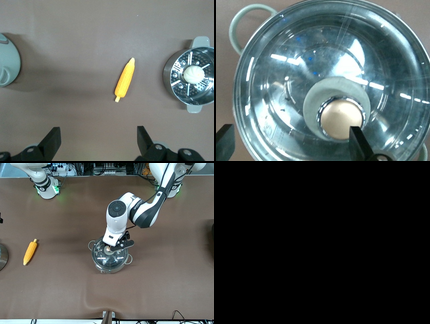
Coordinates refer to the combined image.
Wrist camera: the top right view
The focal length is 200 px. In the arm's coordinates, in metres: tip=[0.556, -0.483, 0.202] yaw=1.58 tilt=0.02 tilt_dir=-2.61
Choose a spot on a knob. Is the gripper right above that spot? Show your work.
Knob: pixel (342, 117)
Going straight down, the gripper lands at: (299, 94)
Error right in the image ≈ 0.044 m
Error up in the image ≈ 0.013 m (measured parallel to the ground, though from here the point appears below the landing spot)
Image right, in the arm's axes = (cos(yaw), sin(yaw)) = (cos(1.58), sin(1.58)) = (-0.009, 1.000)
Image up, in the arm's axes = (-sin(yaw), cos(yaw)) = (-1.000, -0.009)
Move = error right · image right + error up · image up = 0.044 · (-0.009, 1.000) + 0.013 · (-1.000, -0.009) = (-0.013, 0.044) m
Target = tip + move = (0.556, -0.483) + (-0.013, 0.044) = (0.543, -0.439) m
Distance to move = √((-0.013)² + 0.044²) = 0.046 m
Lined up (within 0.02 m)? 0.046 ≥ 0.02, so no
